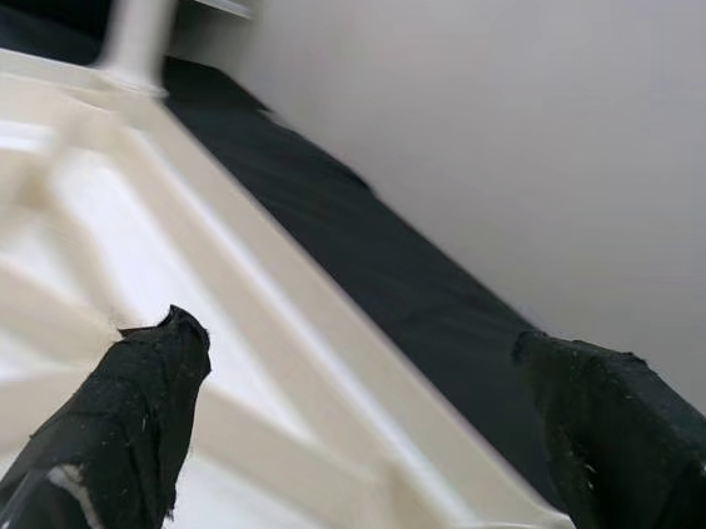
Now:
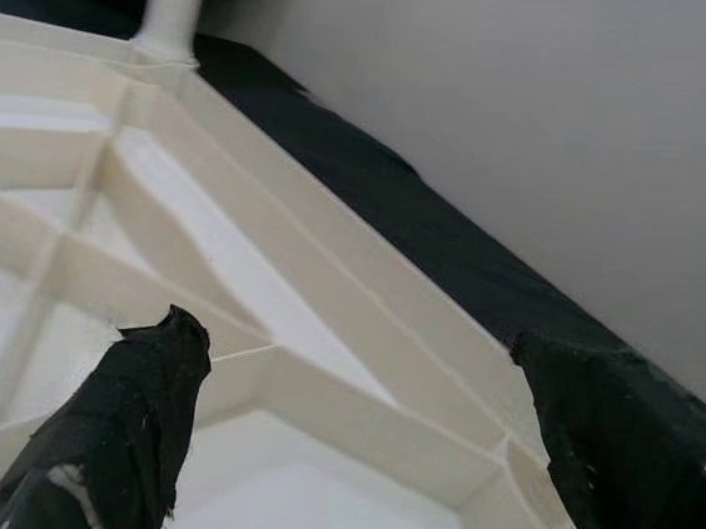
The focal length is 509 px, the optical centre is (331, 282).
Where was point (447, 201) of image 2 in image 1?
[397, 216]
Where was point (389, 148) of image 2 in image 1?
[345, 166]
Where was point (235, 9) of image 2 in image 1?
[204, 33]
